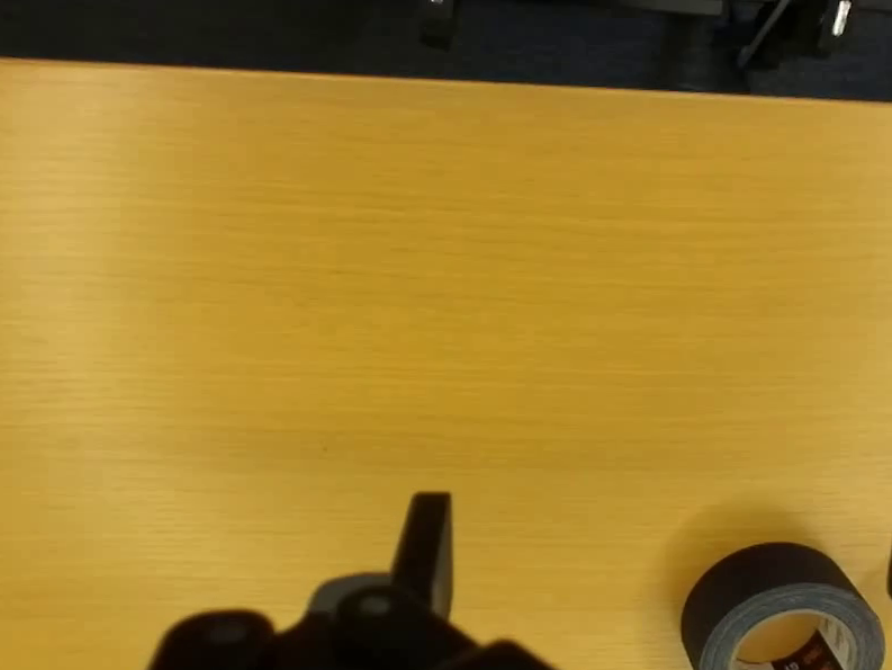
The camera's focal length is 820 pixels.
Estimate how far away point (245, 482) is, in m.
0.512
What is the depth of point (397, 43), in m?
1.270
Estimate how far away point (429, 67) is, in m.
1.285
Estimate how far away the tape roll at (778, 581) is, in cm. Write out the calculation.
Physical span: about 12.2 cm
Edges: (681, 629), (877, 619)
Apparent span = sqrt((877 - 681)^2 + (629 - 619)^2) = 196 px
Depth = focal length * physical span / apparent span = 820 * 12.2 / 196 = 51.0 cm
